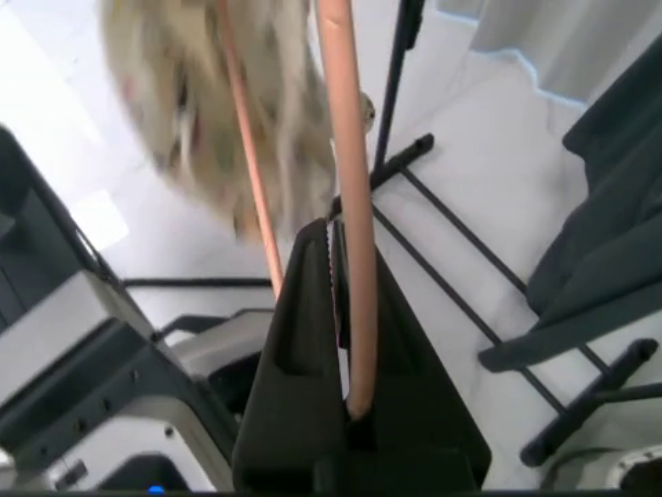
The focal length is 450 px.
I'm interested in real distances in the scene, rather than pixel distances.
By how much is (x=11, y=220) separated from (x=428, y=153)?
1.058 m

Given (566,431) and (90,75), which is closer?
(566,431)

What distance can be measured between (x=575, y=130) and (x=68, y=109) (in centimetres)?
130.0

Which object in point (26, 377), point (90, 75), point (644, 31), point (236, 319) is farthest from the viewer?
point (90, 75)

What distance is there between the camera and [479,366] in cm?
103.8

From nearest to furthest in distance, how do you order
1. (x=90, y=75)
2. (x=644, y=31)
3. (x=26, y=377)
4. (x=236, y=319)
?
(x=26, y=377) → (x=236, y=319) → (x=644, y=31) → (x=90, y=75)

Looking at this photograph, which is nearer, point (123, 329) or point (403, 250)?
point (123, 329)

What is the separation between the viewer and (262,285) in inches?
42.72

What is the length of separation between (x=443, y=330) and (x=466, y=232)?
260mm

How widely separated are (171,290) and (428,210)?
68.4 centimetres

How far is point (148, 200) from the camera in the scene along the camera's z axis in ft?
3.793

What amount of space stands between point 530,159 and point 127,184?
1099 millimetres

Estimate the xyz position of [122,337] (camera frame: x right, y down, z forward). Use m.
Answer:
(-0.171, 0.073, 0.351)

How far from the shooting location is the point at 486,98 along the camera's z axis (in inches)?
52.05

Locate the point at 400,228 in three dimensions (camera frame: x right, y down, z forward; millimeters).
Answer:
(177, -53, 1161)

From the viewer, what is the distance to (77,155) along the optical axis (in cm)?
119.7

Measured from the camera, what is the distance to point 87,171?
1.179 m

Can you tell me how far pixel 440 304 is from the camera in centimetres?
108.9

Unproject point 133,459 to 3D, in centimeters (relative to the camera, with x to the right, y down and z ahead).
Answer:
(-14.9, 15.9, 32.3)

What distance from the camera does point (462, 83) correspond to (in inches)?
52.86

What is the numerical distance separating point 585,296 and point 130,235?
3.307ft

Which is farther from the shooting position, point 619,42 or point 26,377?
point 619,42

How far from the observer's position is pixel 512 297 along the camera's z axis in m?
1.095
